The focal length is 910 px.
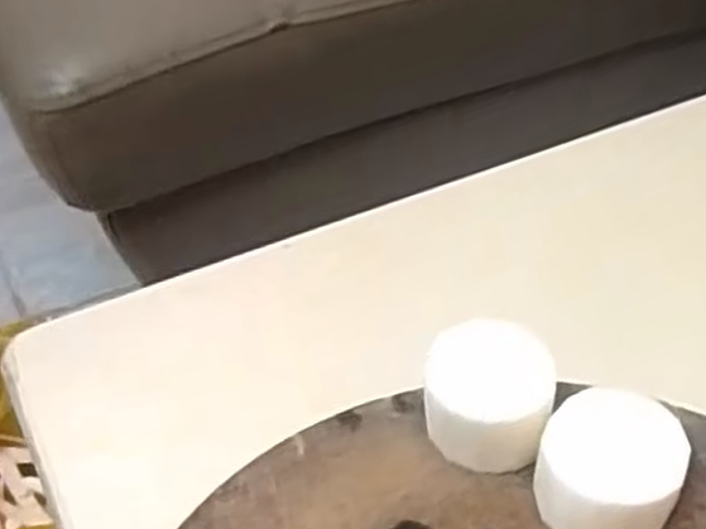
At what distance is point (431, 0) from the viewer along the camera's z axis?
947 millimetres

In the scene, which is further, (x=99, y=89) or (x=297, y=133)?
(x=297, y=133)

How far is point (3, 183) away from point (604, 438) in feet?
4.19

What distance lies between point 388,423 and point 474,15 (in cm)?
69.2

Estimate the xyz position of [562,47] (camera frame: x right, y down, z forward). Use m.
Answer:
(0.247, -0.253, 1.091)

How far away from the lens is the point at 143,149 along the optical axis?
0.87 metres

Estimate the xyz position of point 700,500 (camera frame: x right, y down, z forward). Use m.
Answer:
(0.134, 0.091, 0.340)

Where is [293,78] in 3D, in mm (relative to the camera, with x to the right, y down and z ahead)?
(-56, -175, 886)

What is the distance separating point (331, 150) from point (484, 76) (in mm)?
196

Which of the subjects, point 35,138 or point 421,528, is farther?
point 35,138

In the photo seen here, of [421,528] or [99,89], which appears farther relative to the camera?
[99,89]

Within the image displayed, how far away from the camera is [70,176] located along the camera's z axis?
869mm

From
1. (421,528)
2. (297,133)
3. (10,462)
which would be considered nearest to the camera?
(421,528)

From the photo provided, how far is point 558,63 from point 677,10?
0.515ft

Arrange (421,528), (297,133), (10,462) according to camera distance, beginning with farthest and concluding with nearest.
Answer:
1. (297,133)
2. (10,462)
3. (421,528)

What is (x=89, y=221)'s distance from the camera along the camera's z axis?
1326mm

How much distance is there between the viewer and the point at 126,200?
0.92 meters

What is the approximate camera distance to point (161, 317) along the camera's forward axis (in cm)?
48.6

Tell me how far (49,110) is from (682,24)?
2.486 feet

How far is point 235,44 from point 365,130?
0.23 metres

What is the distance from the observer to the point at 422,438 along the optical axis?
1.197ft

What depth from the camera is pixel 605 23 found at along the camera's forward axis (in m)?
1.09

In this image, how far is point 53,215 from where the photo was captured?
1.33 metres
